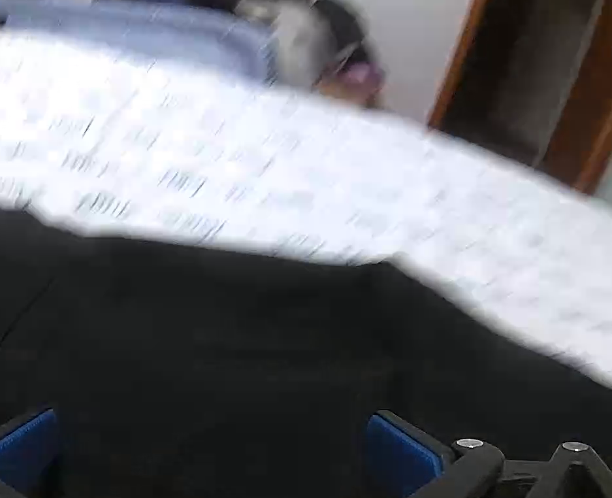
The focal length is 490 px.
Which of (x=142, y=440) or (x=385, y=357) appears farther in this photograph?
(x=385, y=357)

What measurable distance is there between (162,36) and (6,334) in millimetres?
966

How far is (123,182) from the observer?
336 mm

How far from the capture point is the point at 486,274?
1.288 ft

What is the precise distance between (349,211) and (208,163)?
123 millimetres

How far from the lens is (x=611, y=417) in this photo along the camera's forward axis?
0.834 feet

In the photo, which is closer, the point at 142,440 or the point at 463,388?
the point at 142,440

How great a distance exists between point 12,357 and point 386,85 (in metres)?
2.46

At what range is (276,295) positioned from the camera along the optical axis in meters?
0.25

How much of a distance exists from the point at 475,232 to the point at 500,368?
0.22 metres

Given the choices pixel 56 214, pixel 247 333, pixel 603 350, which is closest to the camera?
pixel 247 333

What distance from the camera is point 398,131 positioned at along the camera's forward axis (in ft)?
2.20

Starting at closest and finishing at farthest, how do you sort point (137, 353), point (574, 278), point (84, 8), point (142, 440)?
point (142, 440)
point (137, 353)
point (574, 278)
point (84, 8)

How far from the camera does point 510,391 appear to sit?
0.24 meters

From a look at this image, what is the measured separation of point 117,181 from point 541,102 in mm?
3457

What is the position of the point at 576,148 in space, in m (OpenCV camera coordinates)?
(1.237, -0.473, 1.931)

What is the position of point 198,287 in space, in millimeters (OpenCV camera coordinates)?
(-54, 19, 240)

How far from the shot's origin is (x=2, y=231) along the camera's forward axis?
8.18 inches

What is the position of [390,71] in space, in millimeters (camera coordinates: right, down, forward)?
(454, -904, 2365)

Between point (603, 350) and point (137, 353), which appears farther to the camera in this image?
point (603, 350)

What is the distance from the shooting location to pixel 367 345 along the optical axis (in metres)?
0.25

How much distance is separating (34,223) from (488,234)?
0.41m

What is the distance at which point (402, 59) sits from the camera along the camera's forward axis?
7.650ft
